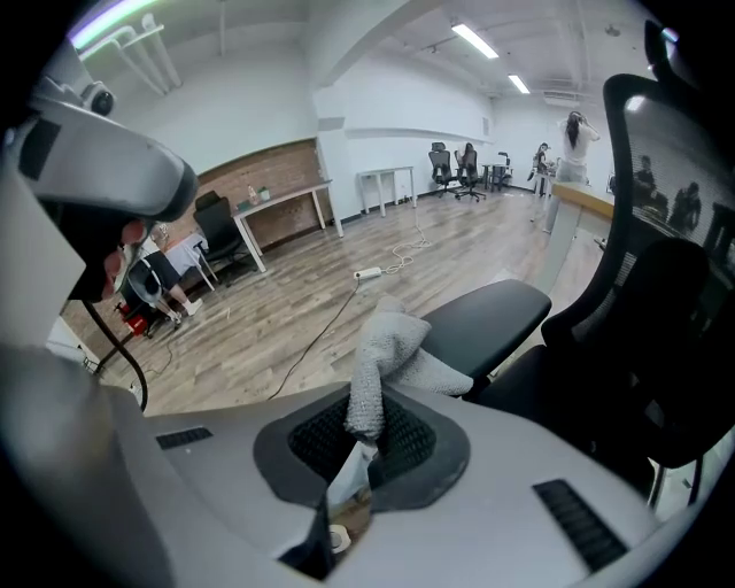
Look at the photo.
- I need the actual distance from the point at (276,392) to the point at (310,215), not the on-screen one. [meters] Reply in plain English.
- Taking depth into account, the point at (276,392) and the point at (310,215) are 2.61 metres apart.
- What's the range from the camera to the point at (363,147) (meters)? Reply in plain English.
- The distance from the camera to the point at (363,147) is 2.32 metres.
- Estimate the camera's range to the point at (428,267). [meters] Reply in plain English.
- Looking through the camera, the point at (428,267) is about 1.39 metres away.
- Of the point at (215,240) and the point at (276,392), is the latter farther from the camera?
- No
